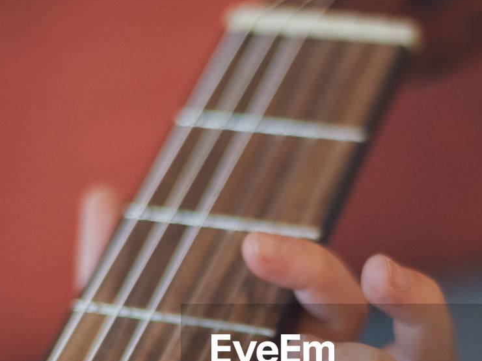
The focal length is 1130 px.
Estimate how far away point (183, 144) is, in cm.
34.1
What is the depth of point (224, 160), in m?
0.333
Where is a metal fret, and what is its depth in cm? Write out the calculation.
Location: (167, 319)
Opposite edges: (72, 305), (274, 332)
Size in pixels = sqrt((274 - 72)^2 + (332 - 305)^2) = 204 px
Actual size ≈ 5.3 cm
Depth = focal length * actual size / size in pixels = 1130 * 5.3 / 204 = 29.4 cm
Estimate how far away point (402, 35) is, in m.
0.364
